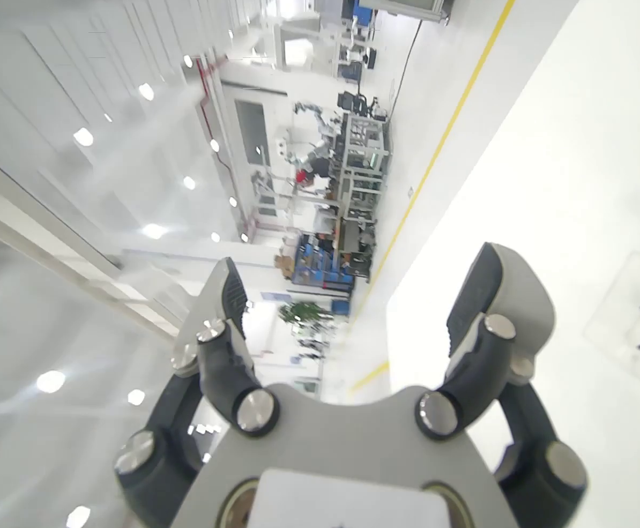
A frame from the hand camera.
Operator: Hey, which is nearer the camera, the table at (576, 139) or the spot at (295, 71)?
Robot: The table at (576, 139) and the spot at (295, 71) differ in depth, and the closer of them is the table at (576, 139).
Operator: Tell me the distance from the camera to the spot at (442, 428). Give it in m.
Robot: As far as I can tell, the spot at (442, 428) is 0.06 m from the camera.
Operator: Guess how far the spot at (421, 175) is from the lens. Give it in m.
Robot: Seen from the camera, the spot at (421, 175) lies at a depth of 2.48 m.
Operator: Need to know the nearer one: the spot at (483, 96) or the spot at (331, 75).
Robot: In the comparison between the spot at (483, 96) and the spot at (331, 75), the closer to the camera is the spot at (483, 96).
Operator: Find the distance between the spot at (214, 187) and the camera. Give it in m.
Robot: The spot at (214, 187) sits 6.80 m from the camera.
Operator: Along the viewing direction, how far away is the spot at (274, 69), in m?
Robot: The distance from the camera to the spot at (274, 69) is 5.70 m.
